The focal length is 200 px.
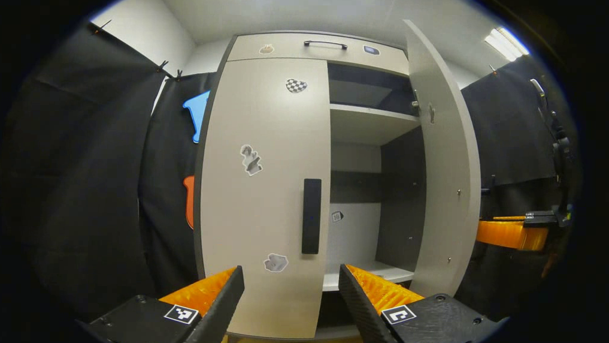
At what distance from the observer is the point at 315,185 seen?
0.322 metres

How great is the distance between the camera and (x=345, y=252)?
62.5 cm

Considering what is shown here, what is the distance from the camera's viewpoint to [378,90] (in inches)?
20.31

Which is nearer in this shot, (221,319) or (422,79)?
(221,319)

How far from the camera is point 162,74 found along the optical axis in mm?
1283

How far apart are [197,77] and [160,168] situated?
3.293 ft

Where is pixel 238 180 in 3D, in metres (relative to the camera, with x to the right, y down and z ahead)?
(-0.125, 0.017, 0.340)

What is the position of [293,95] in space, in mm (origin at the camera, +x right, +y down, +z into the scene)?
(-21, -178, 363)

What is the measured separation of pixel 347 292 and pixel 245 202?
266 millimetres

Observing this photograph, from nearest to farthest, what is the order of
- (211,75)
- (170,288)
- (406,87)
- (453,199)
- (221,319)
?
(221,319), (453,199), (406,87), (170,288), (211,75)

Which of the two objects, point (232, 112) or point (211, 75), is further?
point (211, 75)

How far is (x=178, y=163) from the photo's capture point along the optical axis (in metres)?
1.102

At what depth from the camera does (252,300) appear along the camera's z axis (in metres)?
0.306

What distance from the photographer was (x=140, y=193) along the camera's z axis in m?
1.014

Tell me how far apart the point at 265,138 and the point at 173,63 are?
86.49 inches

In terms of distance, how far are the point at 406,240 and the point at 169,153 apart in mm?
1481

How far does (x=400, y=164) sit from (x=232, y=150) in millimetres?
468

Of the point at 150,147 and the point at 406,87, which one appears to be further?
the point at 150,147

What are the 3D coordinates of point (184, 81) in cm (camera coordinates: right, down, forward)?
(-110.4, -99.2, 132.9)

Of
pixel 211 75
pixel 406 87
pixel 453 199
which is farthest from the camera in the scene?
pixel 211 75

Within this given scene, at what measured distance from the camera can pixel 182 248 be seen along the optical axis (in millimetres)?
967

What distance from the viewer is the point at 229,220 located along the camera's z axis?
1.076 feet

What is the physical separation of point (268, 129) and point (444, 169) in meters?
0.376
